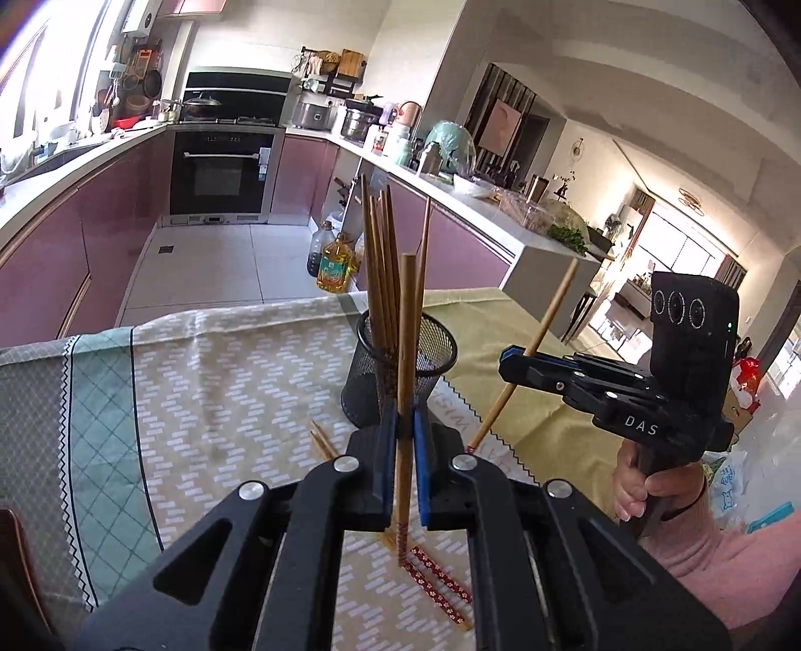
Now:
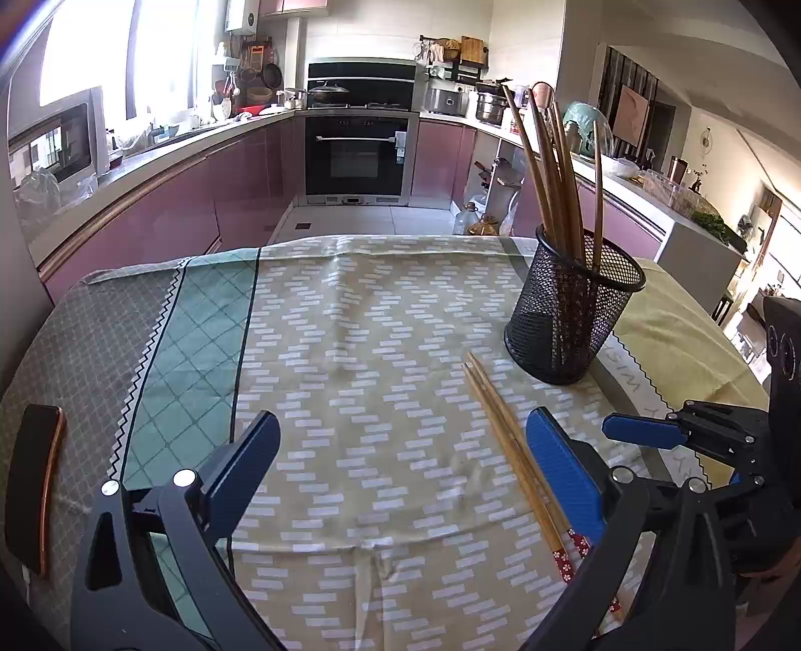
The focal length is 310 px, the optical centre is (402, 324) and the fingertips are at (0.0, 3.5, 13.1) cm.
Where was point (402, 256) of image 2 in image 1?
[250, 330]
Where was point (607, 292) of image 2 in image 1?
[416, 380]
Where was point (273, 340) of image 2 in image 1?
[159, 428]
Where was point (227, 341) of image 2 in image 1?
[123, 431]
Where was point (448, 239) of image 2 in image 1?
[291, 306]
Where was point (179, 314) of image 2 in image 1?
[77, 405]
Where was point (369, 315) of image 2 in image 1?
[229, 395]
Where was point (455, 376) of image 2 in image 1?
[303, 443]
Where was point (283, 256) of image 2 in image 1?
[151, 339]
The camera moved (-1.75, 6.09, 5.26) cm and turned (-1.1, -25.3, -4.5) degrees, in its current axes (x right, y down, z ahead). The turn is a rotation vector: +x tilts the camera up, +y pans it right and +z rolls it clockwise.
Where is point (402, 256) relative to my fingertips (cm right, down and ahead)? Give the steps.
In image 1: (250, 330)
Lens distortion: small
Without the rotation = (250, 330) rotated by (1.1, 25.3, 4.5) degrees = (398, 318)
Disparity in y = 318 - 256 = 62 px
Pixels from centre = 318 - 324 = -6 px
Depth = (focal length * move down - pixels from centre * move ahead) / disparity = (310 * 6.09 - (-6) * 5.26) / 62 = (1887.9 - (-31.56)) / 62 = 1919.46 / 62 = 31.0 cm
Right of the camera = (x - centre x) * depth / focal length = (402 - 402) * 31.0 / 310 = 0.0 cm
Down from the camera = (y - centre y) * depth / focal length = (256 - 324) * 31.0 / 310 = -6.8 cm
From the fingertips = (right, down, depth) - fingertips = (0.0, -6.8, 31.0) - (0.0, 3.5, 13.1) = (0.0, -10.3, 17.9) cm
Between the fingers? no
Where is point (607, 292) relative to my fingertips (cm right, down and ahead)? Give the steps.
In image 1: (416, 380)
Lens distortion: large, but it mostly cancels out here
Without the rotation = (416, 380) rotated by (1.1, 25.3, 4.5) degrees = (560, 387)
Disparity in y = 387 - 292 = 95 px
Pixels from centre = 387 - 324 = 63 px
Depth = (focal length * move down - pixels from centre * move ahead) / disparity = (310 * 6.09 - 63 * 5.26) / 95 = (1887.9 - 331.38) / 95 = 1556.52 / 95 = 16.4 cm
Right of the camera ≈ 13.0 cm
Down from the camera ≈ -2.0 cm
From the fingertips = (right, down, depth) - fingertips = (13.0, -2.0, 16.4) - (0.0, 3.5, 13.1) = (13.0, -5.5, 3.3) cm
Between the fingers? no
